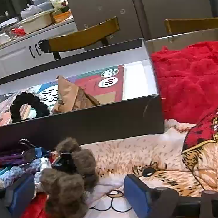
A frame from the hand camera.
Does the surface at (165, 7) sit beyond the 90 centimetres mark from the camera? yes
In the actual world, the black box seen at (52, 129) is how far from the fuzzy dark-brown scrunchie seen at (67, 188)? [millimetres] That's roughly 105 millimetres.
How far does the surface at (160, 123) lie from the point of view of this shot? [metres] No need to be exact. Roughly 0.20 metres.
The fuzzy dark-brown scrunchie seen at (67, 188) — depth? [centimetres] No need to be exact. That's 12 centimetres.
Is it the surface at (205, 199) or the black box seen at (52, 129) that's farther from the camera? The black box seen at (52, 129) is further.
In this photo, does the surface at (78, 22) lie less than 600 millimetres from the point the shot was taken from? no
